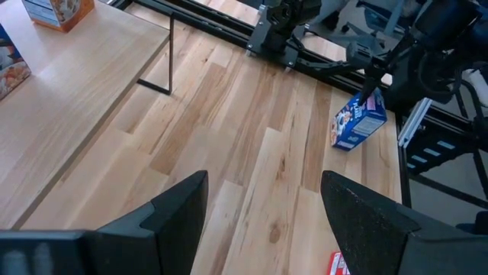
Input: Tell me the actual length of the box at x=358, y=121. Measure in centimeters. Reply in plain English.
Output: The length of the box at x=358, y=121 is about 13.5 centimeters.
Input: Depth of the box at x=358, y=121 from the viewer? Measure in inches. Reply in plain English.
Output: The distance between the lens and the box at x=358, y=121 is 18.0 inches.
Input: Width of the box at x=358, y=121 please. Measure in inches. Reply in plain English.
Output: Edge to edge, the box at x=358, y=121 spans 3.0 inches.
